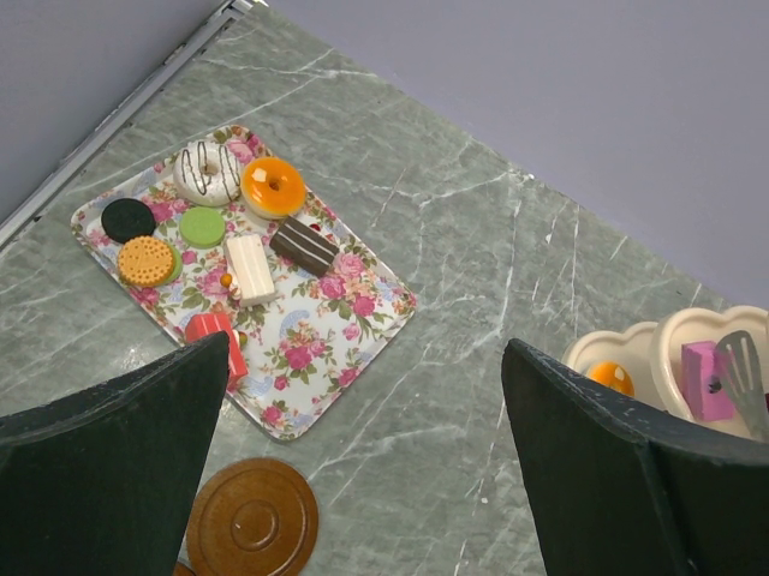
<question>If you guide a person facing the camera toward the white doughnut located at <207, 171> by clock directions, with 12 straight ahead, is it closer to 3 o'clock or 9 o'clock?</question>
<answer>3 o'clock</answer>
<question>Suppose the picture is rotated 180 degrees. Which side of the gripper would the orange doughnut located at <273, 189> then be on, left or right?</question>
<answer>right</answer>
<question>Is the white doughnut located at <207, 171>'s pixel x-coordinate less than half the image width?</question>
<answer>yes</answer>
